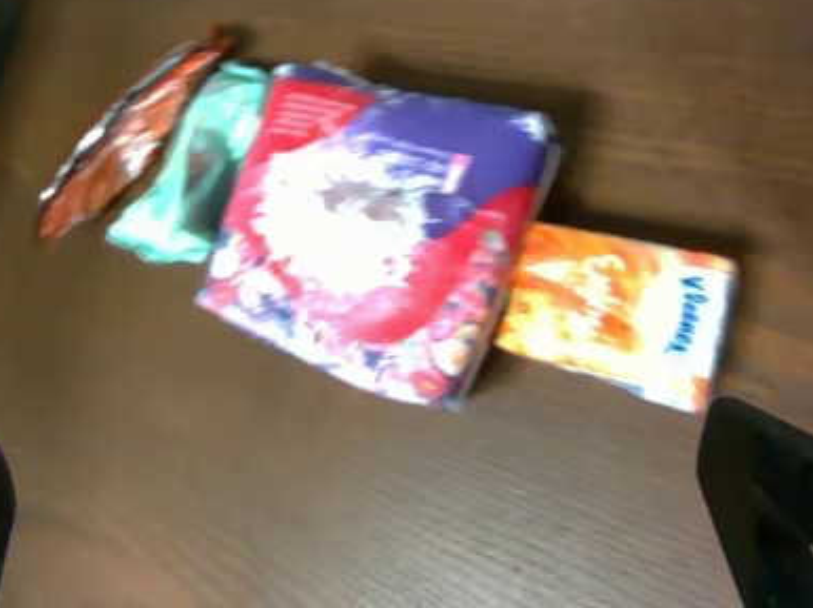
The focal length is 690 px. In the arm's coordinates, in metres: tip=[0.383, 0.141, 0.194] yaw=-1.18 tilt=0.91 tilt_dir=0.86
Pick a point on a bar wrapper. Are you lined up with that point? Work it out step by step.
Bar wrapper: pixel (620, 301)
Spot straight below the gripper: (600, 476)
Gap right in the picture ≈ 0.020 m
Gap up in the picture ≈ 0.058 m
Picture right, in the arm's axes = (cos(yaw), sin(yaw)) = (cos(-1.18), sin(-1.18)) = (0.381, -0.925)
Picture up, in the arm's axes = (-sin(yaw), cos(yaw)) = (0.925, 0.381)
Move = gap right × picture right + gap up × picture up = 0.020 × (0.381, -0.925) + 0.058 × (0.925, 0.381) = (0.061, 0.004) m
Goal = tip + move = (0.383, 0.141) + (0.061, 0.004) = (0.444, 0.145) m
Distance to move = √(0.061² + 0.004²) = 0.061 m
Lined up (within 0.02 m)? 0.061 ≥ 0.02, so no
